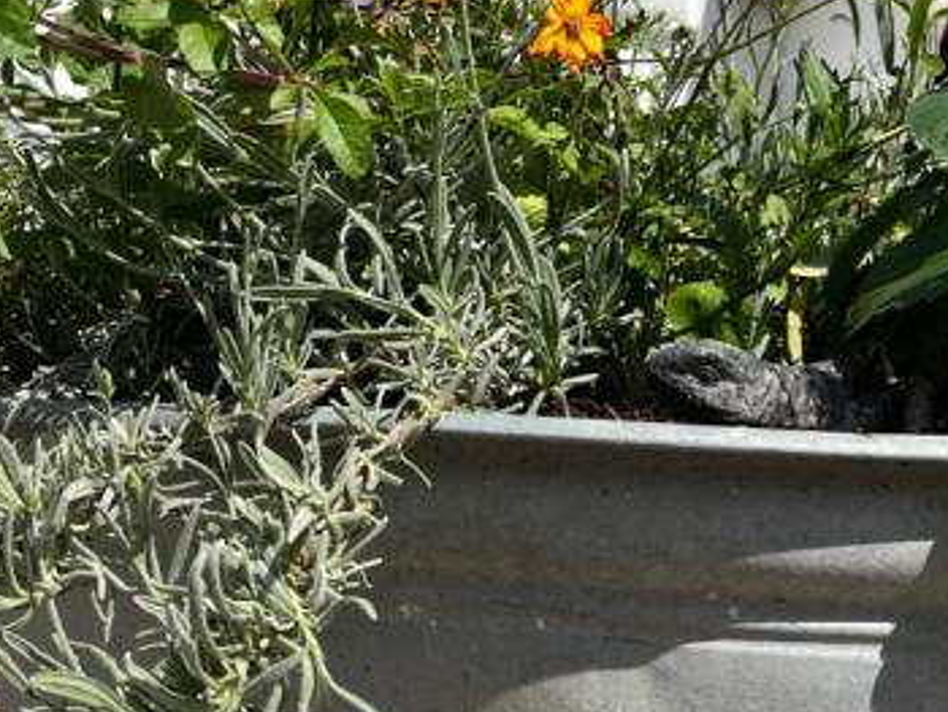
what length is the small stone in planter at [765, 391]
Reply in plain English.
close to 128 millimeters
